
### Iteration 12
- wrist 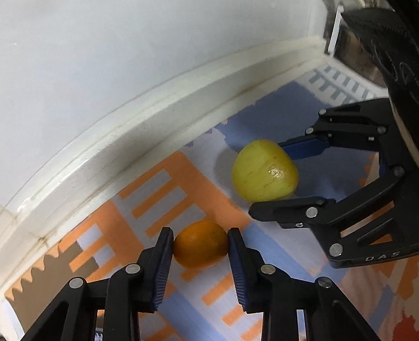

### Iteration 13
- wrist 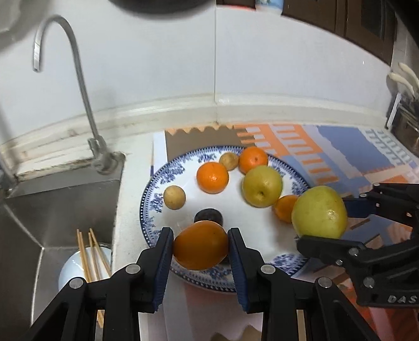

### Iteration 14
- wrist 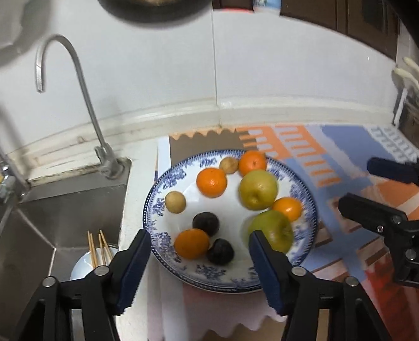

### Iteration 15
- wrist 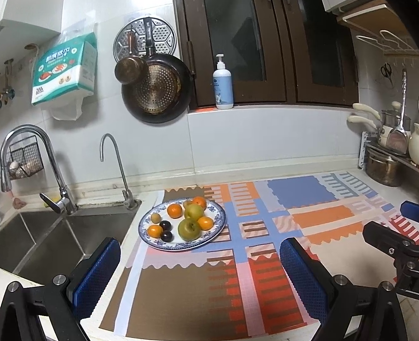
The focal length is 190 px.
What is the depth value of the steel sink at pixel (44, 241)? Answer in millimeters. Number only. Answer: 435
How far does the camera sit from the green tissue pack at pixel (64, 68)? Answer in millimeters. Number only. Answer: 409
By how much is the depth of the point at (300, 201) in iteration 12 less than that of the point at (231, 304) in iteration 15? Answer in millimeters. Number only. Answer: 141
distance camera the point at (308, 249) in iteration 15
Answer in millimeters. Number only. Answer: 337
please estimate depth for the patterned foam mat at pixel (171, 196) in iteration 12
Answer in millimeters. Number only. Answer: 176
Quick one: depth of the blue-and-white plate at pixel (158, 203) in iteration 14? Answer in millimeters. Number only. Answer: 239
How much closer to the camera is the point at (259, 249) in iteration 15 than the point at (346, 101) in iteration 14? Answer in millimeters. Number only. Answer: 68
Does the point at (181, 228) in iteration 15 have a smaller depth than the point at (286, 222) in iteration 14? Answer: nope
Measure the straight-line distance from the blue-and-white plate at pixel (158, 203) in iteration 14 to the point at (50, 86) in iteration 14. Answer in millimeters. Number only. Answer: 343
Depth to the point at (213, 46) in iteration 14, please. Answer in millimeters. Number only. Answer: 310
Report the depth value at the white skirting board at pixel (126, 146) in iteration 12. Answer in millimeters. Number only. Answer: 184
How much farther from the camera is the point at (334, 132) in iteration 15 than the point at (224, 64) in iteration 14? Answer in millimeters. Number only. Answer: 304
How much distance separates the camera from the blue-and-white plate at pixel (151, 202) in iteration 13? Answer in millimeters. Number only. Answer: 219
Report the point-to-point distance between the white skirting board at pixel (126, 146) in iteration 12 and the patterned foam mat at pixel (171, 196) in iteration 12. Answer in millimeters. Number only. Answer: 69
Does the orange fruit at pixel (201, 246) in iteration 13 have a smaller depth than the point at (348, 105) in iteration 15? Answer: yep
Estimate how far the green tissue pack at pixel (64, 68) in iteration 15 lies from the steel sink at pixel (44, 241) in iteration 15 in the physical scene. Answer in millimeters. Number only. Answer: 559
